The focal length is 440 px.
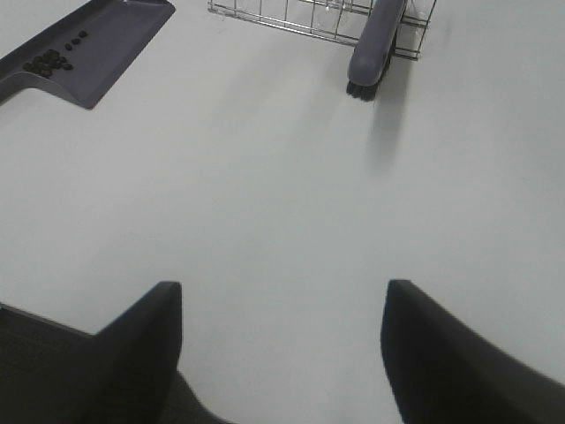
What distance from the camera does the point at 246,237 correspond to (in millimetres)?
405

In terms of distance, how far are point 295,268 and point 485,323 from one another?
0.164 meters

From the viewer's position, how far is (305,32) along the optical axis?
23.93 inches

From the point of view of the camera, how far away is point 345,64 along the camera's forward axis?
1.870 feet

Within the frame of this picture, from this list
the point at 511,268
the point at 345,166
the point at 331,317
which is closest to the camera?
the point at 331,317

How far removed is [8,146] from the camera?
1.477 ft

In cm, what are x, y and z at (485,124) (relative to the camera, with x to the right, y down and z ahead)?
(23.6, -8.5, 51.9)

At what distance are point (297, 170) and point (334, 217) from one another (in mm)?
67

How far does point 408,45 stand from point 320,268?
369mm

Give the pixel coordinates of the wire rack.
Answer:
[291,18]

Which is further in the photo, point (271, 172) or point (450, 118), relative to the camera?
point (450, 118)

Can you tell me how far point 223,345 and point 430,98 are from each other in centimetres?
38.1

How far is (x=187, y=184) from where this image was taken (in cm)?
43.6

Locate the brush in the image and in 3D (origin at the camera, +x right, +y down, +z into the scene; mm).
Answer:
(376, 49), at (86, -136, 408)

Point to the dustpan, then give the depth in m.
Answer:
[107,40], 0.563 m

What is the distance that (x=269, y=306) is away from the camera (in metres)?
0.367

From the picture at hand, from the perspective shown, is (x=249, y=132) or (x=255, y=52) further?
(x=255, y=52)

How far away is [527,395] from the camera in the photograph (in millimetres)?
68

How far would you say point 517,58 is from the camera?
602 millimetres

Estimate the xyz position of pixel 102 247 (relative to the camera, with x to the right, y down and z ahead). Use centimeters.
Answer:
(-15.7, 4.5, 38.9)
